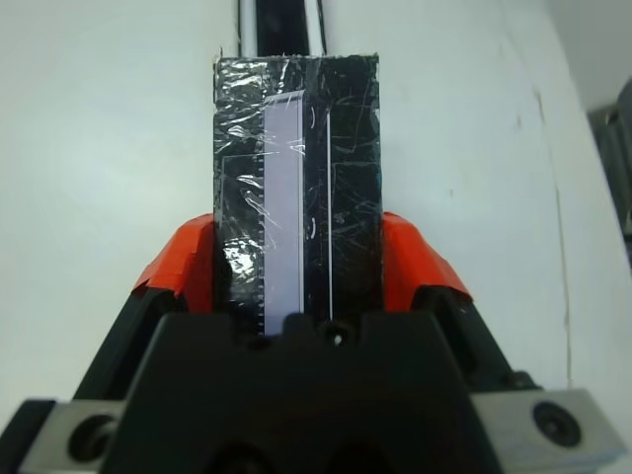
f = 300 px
The picture puts point 22,228 at a depth of 144 millimetres.
The extra depth of point 501,95 over point 114,83 is 38 millimetres.
The camera sees point 178,210 at a depth of 158 millimetres.
From where the picture was taken, point 356,131 is about 111 millimetres away.
In camera coordinates, point 513,149 has a depth of 197 millimetres.
The distance between the camera and point 241,104 comes out to 114 millimetres.
